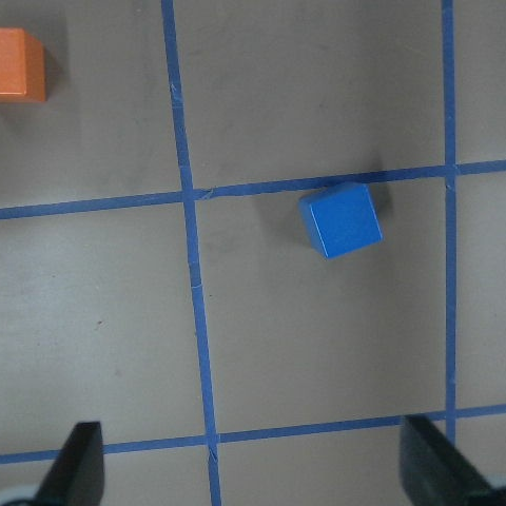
To move the blue block at (339,213) closer to the middle of the picture, which way would it have to go, left or right?
A. left B. right
Answer: A
For a grab at the centre of this view, which way would the grab be too far relative to the blue block at (339,213), left or right?
A. left B. right
Answer: A
